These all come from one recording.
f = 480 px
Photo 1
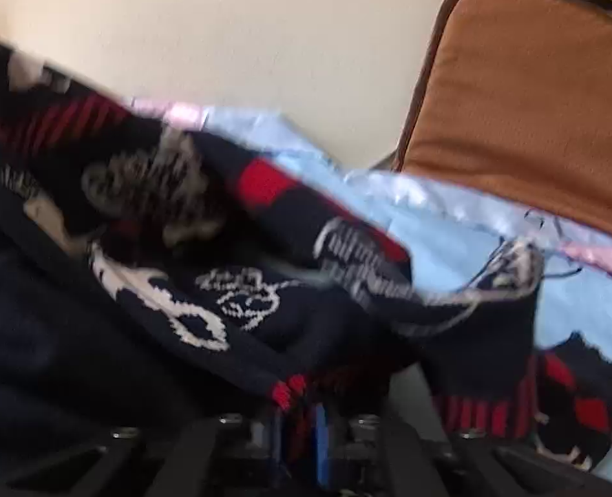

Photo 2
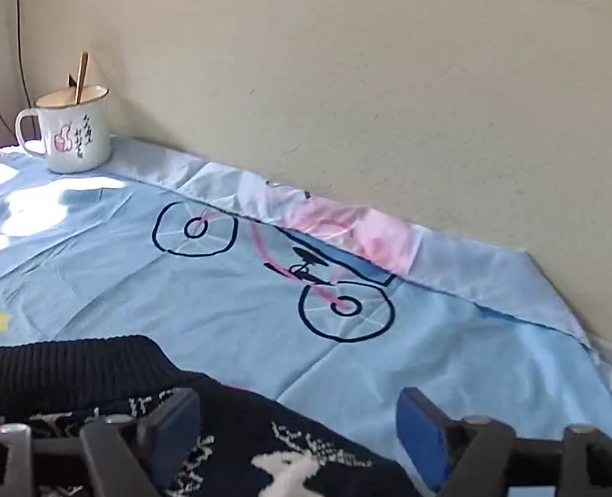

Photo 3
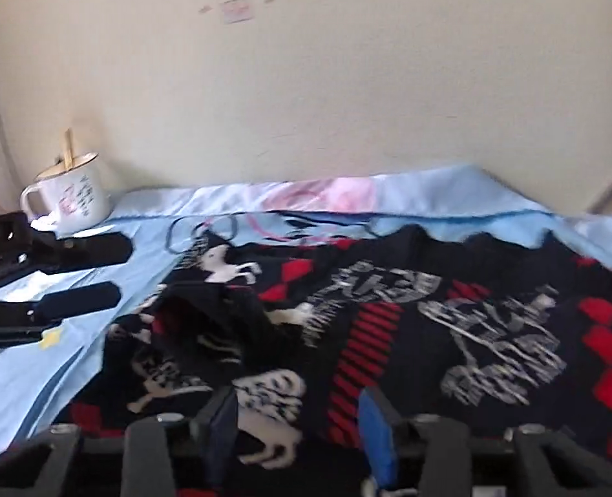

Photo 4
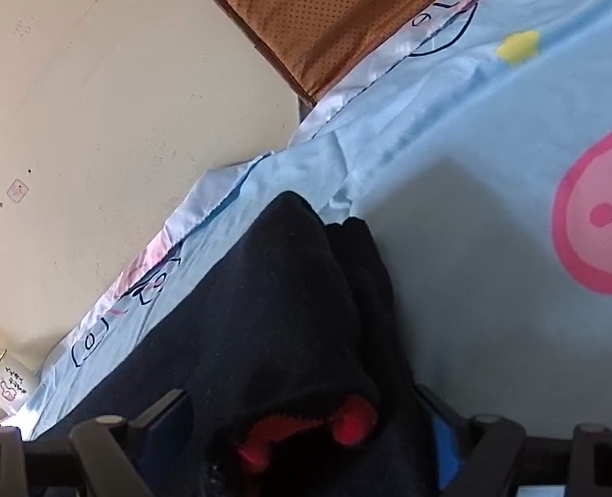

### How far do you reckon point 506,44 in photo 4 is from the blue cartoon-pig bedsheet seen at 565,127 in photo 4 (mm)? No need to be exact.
79 millimetres

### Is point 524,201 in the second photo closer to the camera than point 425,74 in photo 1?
yes

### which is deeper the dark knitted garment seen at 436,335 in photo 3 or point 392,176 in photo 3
point 392,176 in photo 3

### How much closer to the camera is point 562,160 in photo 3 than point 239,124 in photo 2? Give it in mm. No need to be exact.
77 millimetres

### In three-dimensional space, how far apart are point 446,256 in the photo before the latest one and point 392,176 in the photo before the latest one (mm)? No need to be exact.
151 millimetres

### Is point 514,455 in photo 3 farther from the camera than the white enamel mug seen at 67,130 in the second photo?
no

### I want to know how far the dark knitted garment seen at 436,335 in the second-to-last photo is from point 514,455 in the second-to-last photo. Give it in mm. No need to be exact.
159 millimetres

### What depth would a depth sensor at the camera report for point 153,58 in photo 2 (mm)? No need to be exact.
477 millimetres

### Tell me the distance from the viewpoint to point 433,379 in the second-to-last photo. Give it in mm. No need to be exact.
210 millimetres

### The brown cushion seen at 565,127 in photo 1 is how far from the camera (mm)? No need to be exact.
414 millimetres

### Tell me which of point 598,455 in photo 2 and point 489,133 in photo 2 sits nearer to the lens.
point 598,455 in photo 2

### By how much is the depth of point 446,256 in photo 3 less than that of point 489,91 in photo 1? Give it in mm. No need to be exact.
124 millimetres

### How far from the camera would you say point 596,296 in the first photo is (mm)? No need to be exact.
331 millimetres

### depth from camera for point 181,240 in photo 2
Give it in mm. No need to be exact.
396 millimetres

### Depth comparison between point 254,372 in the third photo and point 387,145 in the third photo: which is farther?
point 387,145 in the third photo

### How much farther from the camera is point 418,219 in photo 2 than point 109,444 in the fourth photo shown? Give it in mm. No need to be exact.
312 millimetres

